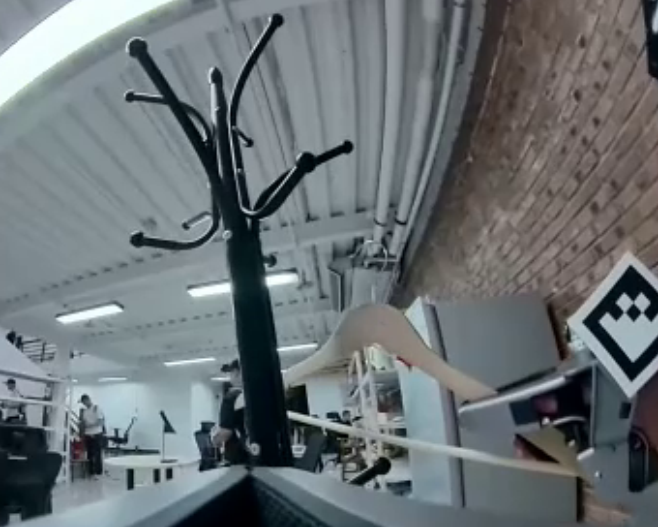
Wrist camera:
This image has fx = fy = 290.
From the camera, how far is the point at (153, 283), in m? 2.87 m
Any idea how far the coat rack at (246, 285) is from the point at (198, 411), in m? 4.23 m
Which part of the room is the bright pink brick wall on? The brick wall on the right side is brownish, not bright pink.
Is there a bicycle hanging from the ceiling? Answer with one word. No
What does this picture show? A wide-angle view of a large indoor workspace shows a black stand with curved hooks, a pale wooden hanger, a brick wall, and people in the background.
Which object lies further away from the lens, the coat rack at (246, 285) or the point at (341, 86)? the point at (341, 86)
